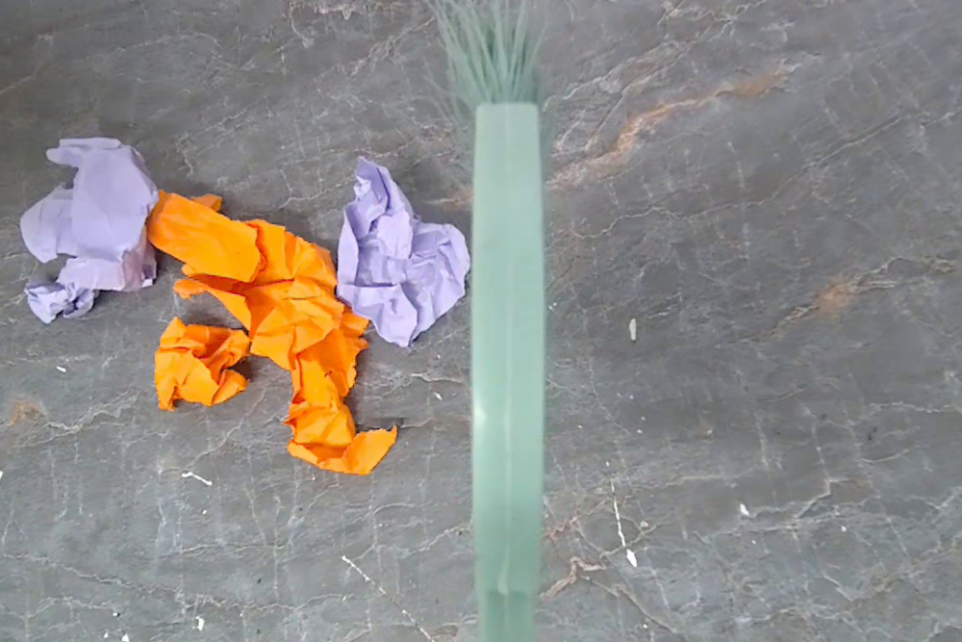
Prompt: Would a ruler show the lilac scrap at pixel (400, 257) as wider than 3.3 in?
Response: No.

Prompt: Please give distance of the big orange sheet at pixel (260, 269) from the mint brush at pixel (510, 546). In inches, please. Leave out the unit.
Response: 10.1

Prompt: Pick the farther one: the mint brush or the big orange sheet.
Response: big orange sheet

